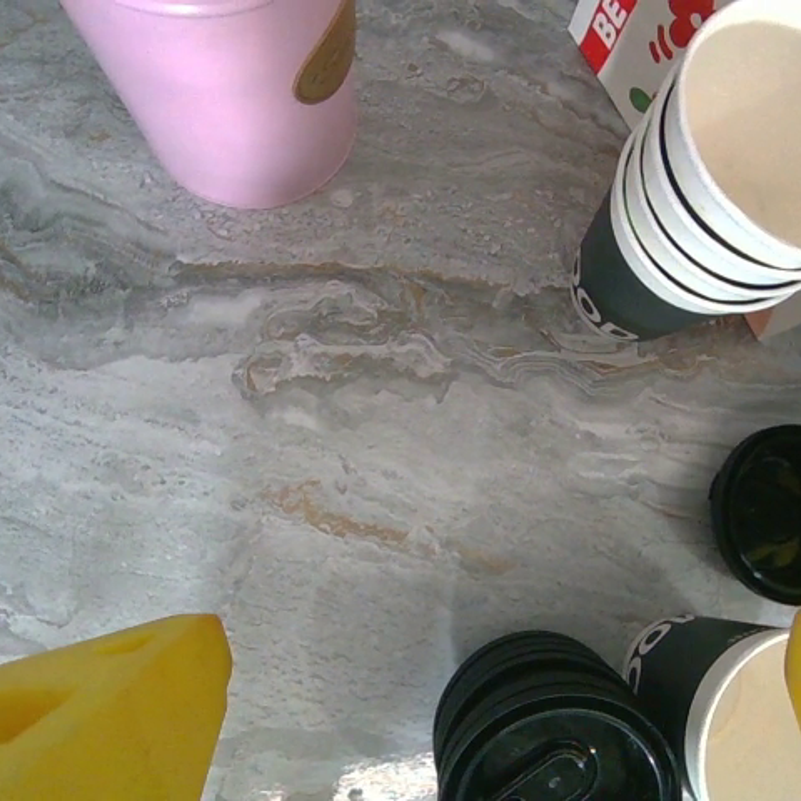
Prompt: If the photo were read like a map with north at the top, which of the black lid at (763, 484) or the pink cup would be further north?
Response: the pink cup

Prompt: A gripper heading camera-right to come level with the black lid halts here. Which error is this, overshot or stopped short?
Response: stopped short

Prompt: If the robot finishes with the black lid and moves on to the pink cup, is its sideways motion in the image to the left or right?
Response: left

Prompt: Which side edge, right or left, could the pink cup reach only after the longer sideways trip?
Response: right

